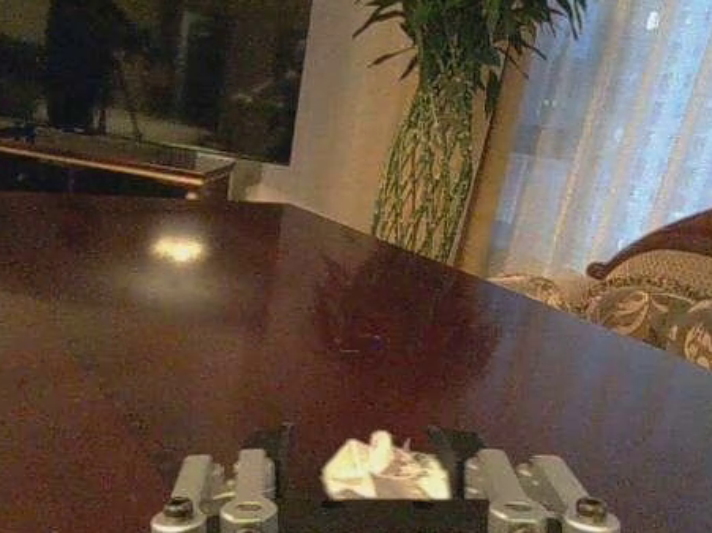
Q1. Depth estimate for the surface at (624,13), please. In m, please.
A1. 2.38

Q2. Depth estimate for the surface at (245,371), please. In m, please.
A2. 0.30

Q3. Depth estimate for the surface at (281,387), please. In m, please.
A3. 0.29

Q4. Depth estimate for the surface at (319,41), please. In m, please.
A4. 2.64

